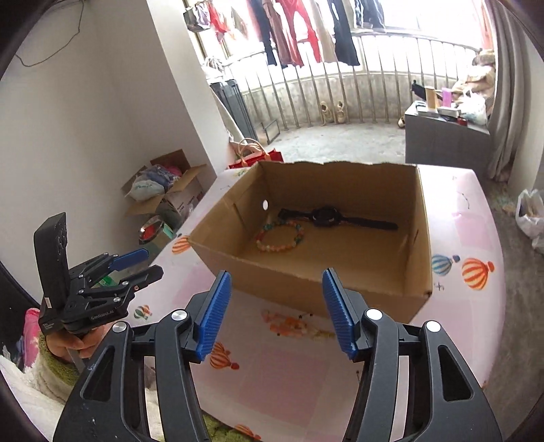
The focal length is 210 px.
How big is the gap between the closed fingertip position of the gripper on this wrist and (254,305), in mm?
205

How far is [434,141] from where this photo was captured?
0.92 metres

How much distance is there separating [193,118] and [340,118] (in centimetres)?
164.5

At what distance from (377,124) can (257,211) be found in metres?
2.09

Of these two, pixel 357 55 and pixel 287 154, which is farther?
pixel 287 154

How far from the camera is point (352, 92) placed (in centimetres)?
178.1

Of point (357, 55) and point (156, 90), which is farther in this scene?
point (357, 55)

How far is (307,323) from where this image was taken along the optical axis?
266 millimetres

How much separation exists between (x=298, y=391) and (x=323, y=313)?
11.3 centimetres

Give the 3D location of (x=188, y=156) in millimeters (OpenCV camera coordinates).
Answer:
(-569, -426, 1192)

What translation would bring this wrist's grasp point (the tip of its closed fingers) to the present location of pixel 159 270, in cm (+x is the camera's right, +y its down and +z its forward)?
(-13.3, 1.6, 7.4)

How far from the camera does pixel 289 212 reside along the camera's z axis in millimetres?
429

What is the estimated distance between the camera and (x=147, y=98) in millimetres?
916

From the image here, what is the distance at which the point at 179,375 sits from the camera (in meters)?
0.05

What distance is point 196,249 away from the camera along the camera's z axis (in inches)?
10.87

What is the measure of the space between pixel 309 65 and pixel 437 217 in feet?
6.85

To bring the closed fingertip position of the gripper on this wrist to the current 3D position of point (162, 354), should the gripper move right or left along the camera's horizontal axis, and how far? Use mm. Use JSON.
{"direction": "left", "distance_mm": 40}

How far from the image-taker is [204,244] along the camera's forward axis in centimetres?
29.7

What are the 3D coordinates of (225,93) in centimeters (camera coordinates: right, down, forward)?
(-40.6, -100.8, 134.9)

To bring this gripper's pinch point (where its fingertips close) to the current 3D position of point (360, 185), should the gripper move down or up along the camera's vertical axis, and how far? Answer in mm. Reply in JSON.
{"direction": "up", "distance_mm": 103}

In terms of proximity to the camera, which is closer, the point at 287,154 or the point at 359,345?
the point at 359,345

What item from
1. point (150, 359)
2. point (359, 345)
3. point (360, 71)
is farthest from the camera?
point (360, 71)

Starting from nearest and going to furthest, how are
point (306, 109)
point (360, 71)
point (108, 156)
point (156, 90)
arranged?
point (156, 90) → point (108, 156) → point (360, 71) → point (306, 109)

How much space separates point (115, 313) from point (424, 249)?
1.053 ft

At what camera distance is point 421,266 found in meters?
0.19

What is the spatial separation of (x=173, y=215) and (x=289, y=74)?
1.85m

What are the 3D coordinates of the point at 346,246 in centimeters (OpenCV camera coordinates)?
(11.7, 3.9, 34.2)
